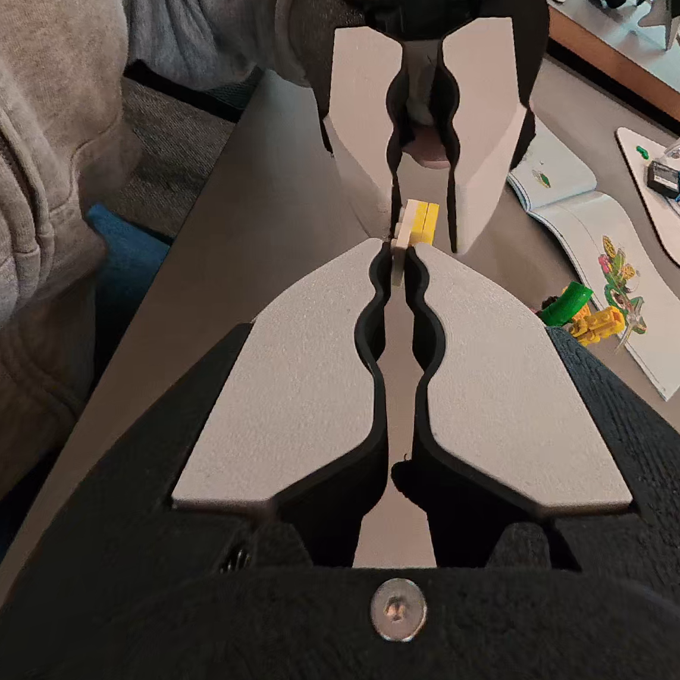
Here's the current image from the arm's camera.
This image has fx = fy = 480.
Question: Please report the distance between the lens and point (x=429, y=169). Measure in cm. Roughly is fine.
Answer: Depth: 37 cm.

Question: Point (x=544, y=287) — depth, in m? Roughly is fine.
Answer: The camera is 0.36 m from point (x=544, y=287).

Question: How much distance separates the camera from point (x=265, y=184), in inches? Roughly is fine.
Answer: The camera is 12 in from point (x=265, y=184).

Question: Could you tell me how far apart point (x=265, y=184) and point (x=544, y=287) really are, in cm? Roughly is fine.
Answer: About 23 cm.

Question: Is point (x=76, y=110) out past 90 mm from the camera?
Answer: Yes.

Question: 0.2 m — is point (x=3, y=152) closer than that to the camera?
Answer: Yes.

